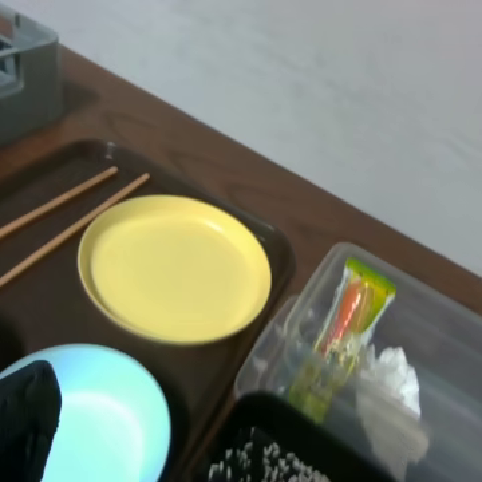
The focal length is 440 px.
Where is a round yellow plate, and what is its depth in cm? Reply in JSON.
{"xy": [174, 267], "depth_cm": 43.3}
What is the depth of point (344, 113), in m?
0.556
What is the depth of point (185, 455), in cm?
31.3
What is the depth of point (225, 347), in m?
0.388
